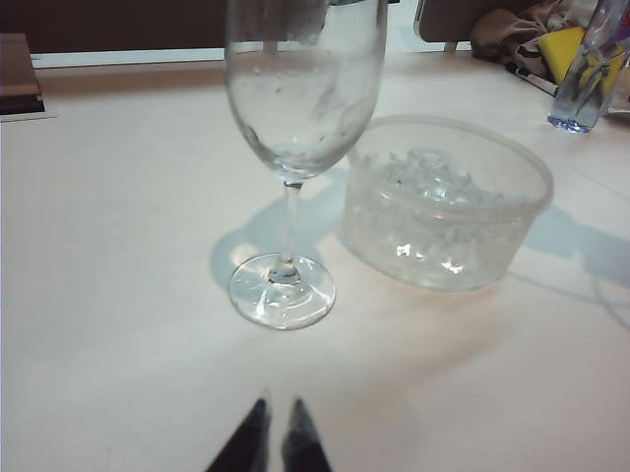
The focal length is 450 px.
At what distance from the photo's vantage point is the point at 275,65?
19.7cm

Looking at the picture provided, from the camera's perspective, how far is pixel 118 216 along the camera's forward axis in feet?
1.136

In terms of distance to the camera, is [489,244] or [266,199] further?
[266,199]

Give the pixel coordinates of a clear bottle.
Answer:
(591, 69)

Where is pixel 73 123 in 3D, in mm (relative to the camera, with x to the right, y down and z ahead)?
(-252, -115, 453)

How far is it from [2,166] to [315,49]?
0.327 m

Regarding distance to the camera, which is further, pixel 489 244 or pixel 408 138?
pixel 408 138

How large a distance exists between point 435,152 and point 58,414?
0.327 metres

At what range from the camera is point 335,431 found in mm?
232

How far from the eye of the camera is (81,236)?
1.061 ft

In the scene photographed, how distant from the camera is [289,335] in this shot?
0.277 m

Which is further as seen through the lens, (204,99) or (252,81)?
(204,99)

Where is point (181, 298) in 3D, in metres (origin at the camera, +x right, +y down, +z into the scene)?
(-0.092, 0.040, 0.289)

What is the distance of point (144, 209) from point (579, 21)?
76.1cm

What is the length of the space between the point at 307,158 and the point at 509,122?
485mm

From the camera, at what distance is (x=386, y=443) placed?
230 millimetres

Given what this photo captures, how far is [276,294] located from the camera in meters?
0.296

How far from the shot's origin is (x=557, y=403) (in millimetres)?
263
